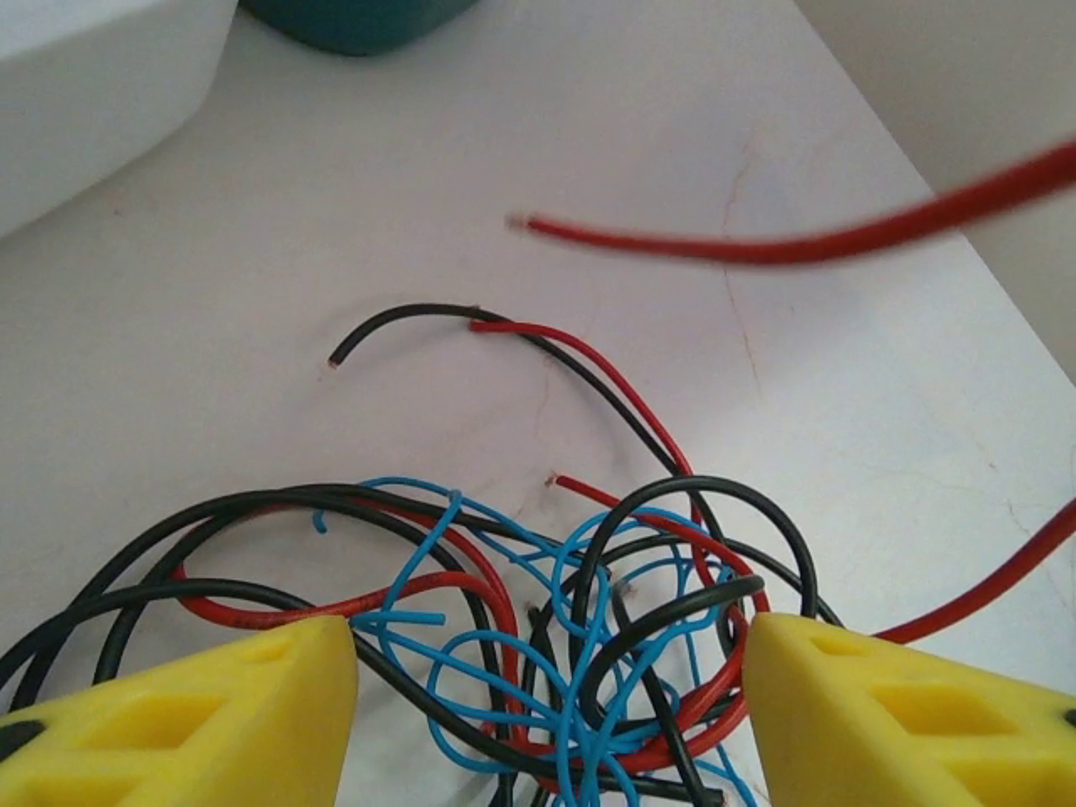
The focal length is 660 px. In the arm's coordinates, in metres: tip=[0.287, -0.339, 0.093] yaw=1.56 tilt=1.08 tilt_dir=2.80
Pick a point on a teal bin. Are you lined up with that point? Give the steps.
Teal bin: pixel (338, 26)
Spot straight below the gripper: (418, 691)
Offset right in the image ≈ -0.047 m
Offset up in the image ≈ 0.193 m
Image right, in the arm's axes = (cos(yaw), sin(yaw)) = (cos(1.56), sin(1.56)) = (0.011, 1.000)
Image up, in the arm's axes = (-sin(yaw), cos(yaw)) = (-1.000, 0.011)
Move = offset right · image right + offset up · image up = -0.047 · (0.011, 1.000) + 0.193 · (-1.000, 0.011) = (-0.194, -0.045) m
New position = tip + move = (0.287, -0.339) + (-0.194, -0.045) = (0.093, -0.384) m
Length of the move = √((-0.194)² + (-0.045)²) = 0.199 m
Lined up (within 0.02 m)? 0.199 ≥ 0.02, so no
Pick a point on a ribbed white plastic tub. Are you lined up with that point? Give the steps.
Ribbed white plastic tub: pixel (103, 76)
Spot straight below the gripper: (418, 691)
Offset right in the image ≈ -0.084 m
Offset up in the image ≈ 0.096 m
Image right, in the arm's axes = (cos(yaw), sin(yaw)) = (cos(1.56), sin(1.56)) = (0.011, 1.000)
Image up, in the arm's axes = (-sin(yaw), cos(yaw)) = (-1.000, 0.011)
Move = offset right · image right + offset up · image up = -0.084 · (0.011, 1.000) + 0.096 · (-1.000, 0.011) = (-0.097, -0.083) m
New position = tip + move = (0.287, -0.339) + (-0.097, -0.083) = (0.190, -0.422) m
Length of the move = √((-0.097)² + (-0.083)²) = 0.128 m
Lined up (within 0.02 m)? 0.128 ≥ 0.02, so no
